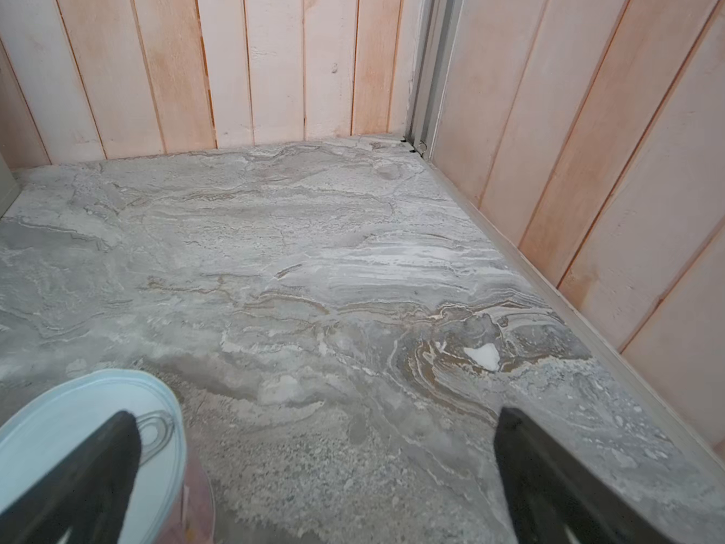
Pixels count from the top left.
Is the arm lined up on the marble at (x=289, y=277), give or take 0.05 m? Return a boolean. False
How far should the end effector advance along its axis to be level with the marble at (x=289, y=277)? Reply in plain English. In the gripper's forward direction, the gap from the tips to the marble at (x=289, y=277) measures 17.3 cm.
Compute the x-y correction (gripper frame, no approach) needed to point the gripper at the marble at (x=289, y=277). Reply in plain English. To line the gripper up with the marble at (x=289, y=277) in its own frame, it should move 1.5 cm to the left and 7.5 cm down.
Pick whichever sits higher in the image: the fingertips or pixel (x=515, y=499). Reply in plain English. The fingertips are higher in the image.
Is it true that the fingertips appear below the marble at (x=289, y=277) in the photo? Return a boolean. True.
